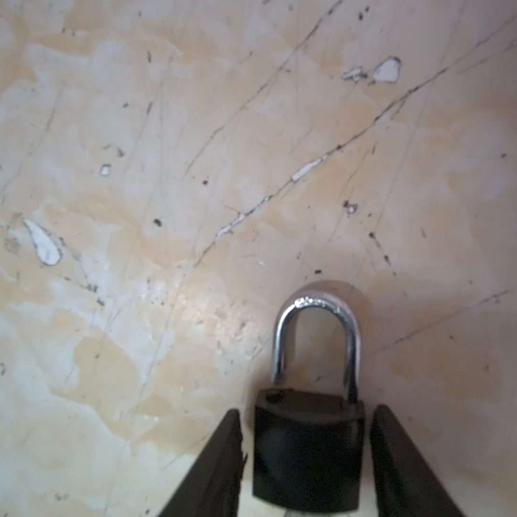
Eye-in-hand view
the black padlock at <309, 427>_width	0.031 m
